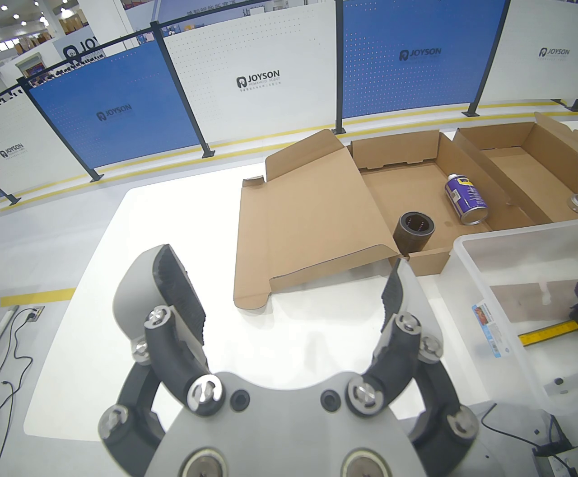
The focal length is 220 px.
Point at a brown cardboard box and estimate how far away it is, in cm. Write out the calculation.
Pixel: (312, 222)
Edge pixels: (238, 239), (367, 189)
Span in pixels = sqrt((367 - 238)**2 + (239 - 189)**2) = 138 px
Actual span ~ 26.6 cm
Depth = focal length * actual span / span in pixels = 220 * 26.6 / 138 = 42.4 cm
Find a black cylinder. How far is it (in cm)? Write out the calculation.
Pixel: (414, 229)
Edge pixels: (397, 224), (426, 242)
Span in pixels = sqrt((426 - 397)**2 + (242 - 224)**2) = 34 px
Actual span ~ 4.9 cm
Depth = focal length * actual span / span in pixels = 220 * 4.9 / 34 = 31.7 cm
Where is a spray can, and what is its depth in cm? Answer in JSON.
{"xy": [470, 208], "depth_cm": 36.1}
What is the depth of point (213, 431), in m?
0.053
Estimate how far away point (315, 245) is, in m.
0.367
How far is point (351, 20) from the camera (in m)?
1.626
